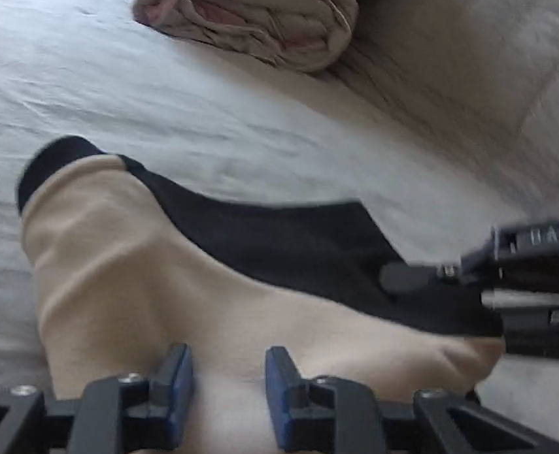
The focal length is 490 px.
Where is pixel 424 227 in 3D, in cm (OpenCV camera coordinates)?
(16.2, -0.1, 52.5)

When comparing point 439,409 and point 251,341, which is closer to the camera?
point 439,409

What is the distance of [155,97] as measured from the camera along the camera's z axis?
1.700ft

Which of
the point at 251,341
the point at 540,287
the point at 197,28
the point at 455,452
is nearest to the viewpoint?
the point at 455,452

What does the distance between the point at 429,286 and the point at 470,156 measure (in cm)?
68.7

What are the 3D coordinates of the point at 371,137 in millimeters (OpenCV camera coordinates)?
(148, -142, 761)

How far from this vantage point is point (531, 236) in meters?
0.19

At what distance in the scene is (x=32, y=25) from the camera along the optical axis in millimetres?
606

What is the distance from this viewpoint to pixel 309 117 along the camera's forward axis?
71.1 cm

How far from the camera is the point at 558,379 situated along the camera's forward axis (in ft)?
1.16

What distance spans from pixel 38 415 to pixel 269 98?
68.3 centimetres

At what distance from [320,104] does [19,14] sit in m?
0.52

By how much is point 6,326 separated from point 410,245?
1.228 ft

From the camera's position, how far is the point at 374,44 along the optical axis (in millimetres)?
1120

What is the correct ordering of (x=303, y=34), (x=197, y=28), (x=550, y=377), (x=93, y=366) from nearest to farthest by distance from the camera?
(x=93, y=366), (x=550, y=377), (x=197, y=28), (x=303, y=34)

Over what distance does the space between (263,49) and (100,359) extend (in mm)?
963

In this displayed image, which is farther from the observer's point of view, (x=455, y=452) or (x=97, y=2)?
(x=97, y=2)

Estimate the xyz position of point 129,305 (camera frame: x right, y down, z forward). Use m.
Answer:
(-0.049, 0.026, 0.153)

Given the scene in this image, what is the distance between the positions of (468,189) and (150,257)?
65.8 centimetres

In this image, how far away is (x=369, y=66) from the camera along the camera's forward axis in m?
1.11

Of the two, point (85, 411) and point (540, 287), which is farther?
point (540, 287)

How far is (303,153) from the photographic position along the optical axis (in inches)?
21.87

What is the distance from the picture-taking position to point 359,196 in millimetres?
516
